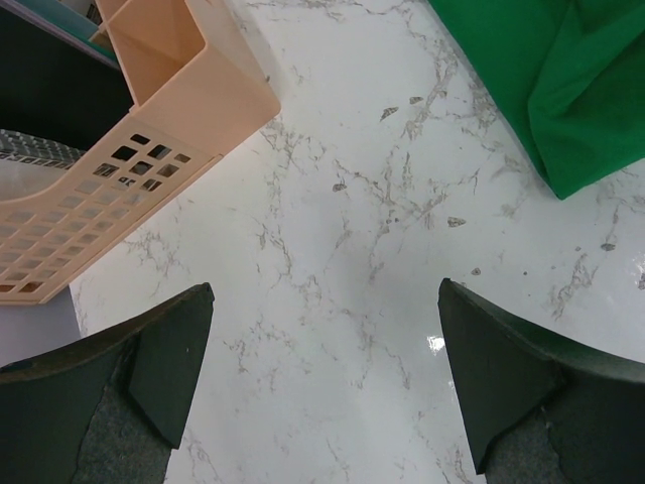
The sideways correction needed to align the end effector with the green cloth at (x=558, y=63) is 13.2 cm right.
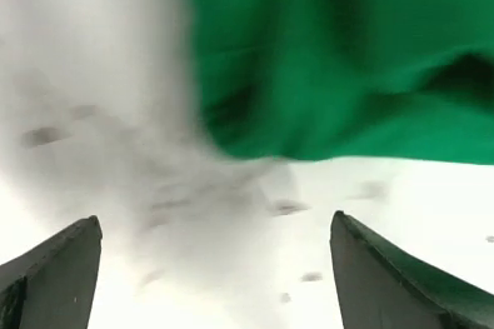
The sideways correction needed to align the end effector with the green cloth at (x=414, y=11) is 5.4 cm right.
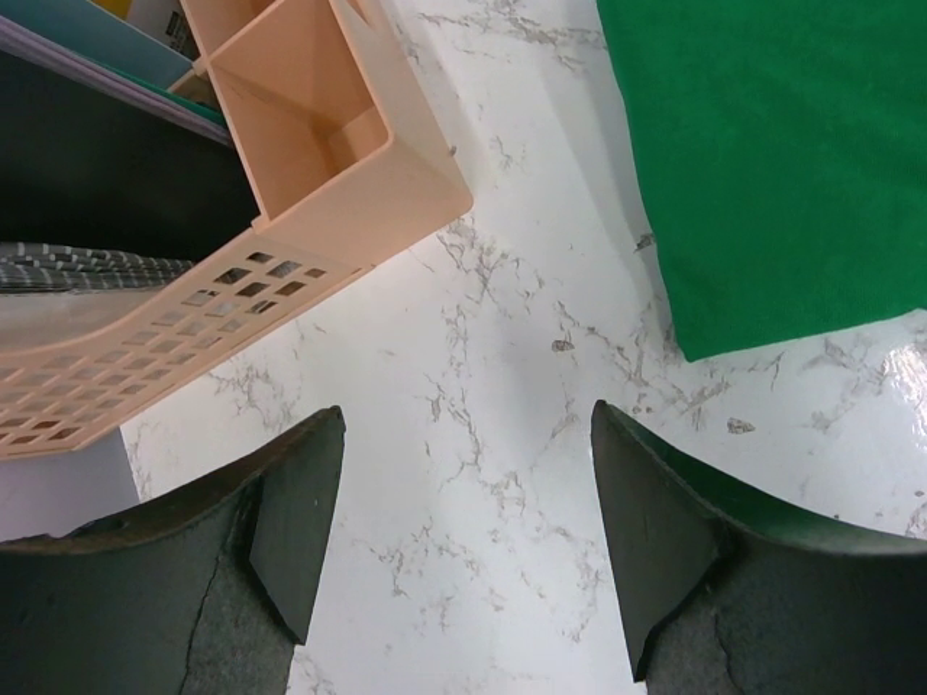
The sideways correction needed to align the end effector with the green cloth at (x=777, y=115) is 12.6 cm right.
